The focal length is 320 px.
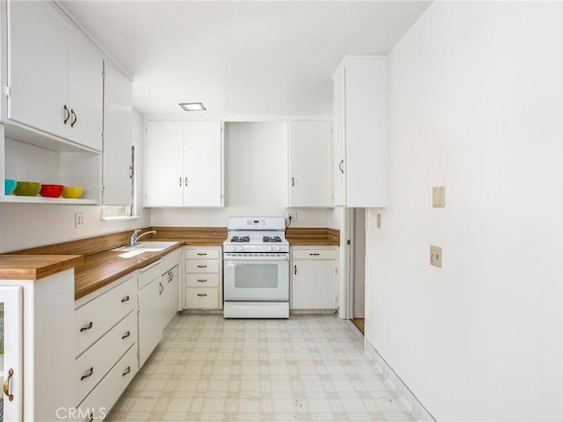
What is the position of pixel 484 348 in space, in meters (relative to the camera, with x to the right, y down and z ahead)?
(0.86, 0.58, 1.37)

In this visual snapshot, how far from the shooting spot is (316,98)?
10.7 ft

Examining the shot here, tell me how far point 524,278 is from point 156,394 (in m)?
2.24

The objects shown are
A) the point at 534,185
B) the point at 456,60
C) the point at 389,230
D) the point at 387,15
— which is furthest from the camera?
the point at 389,230

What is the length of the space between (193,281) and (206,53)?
2536 millimetres

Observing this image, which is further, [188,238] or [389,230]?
[188,238]

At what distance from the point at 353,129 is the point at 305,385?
6.24 feet

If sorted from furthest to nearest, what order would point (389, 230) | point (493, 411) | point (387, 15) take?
point (389, 230) → point (387, 15) → point (493, 411)

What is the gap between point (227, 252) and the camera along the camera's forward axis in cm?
369

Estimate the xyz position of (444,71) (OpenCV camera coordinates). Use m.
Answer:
(0.84, -0.72, 1.66)

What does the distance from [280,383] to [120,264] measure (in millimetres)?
1451

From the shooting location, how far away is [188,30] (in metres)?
1.96

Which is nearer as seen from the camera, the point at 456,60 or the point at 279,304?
the point at 456,60

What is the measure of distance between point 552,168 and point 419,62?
1.15 metres

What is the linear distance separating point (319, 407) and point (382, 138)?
1.90 m

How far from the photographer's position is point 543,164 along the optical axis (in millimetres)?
1076

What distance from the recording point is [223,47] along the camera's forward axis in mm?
2182

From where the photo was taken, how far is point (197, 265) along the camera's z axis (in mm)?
3779

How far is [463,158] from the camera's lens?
1.51 meters

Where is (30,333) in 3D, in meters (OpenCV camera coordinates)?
(-0.93, 0.45, 1.14)

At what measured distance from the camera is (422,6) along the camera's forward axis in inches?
69.9

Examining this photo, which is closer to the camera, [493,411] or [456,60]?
[493,411]

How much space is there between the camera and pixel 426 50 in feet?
5.99
